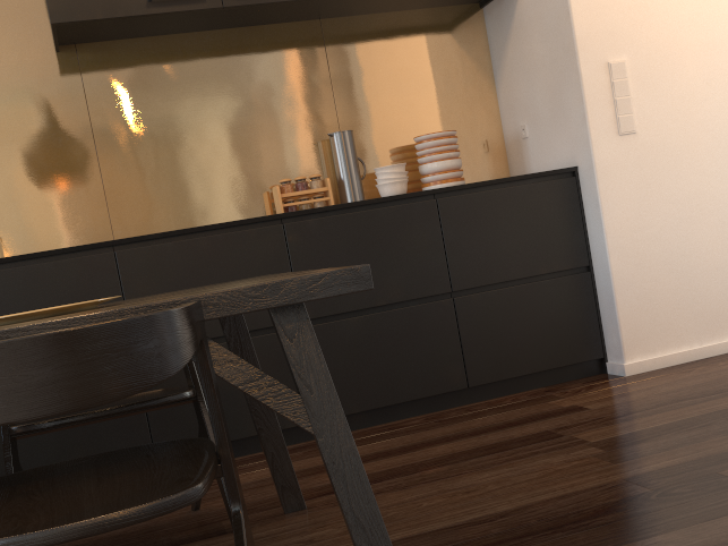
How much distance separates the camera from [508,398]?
4050mm

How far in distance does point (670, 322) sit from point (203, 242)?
1936 millimetres

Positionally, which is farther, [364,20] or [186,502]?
[364,20]

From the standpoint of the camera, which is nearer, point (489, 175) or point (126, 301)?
point (126, 301)

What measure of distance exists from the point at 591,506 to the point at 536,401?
151cm

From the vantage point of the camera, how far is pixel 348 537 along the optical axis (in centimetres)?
249

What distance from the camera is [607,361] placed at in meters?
4.20

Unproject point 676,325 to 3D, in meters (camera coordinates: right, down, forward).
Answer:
(1.31, 0.22, 4.13)

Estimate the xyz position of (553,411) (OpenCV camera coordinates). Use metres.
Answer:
(0.69, 0.51, 3.60)

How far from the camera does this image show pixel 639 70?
4100mm

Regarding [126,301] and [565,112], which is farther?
[565,112]

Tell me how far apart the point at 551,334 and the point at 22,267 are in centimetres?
208

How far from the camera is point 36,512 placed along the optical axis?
1563mm

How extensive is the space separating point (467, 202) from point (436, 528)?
6.18 feet

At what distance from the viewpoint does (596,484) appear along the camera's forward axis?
2553 millimetres

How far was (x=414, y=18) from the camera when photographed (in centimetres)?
475

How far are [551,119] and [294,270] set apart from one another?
134 centimetres

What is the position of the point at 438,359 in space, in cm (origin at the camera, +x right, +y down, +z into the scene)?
(30, 35, 401)

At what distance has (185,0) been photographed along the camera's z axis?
402 cm

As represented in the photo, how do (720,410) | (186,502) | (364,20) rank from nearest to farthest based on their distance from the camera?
(186,502) → (720,410) → (364,20)

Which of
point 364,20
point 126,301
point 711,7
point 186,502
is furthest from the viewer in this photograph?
point 364,20

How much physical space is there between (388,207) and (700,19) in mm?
1548

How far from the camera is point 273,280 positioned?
6.05ft
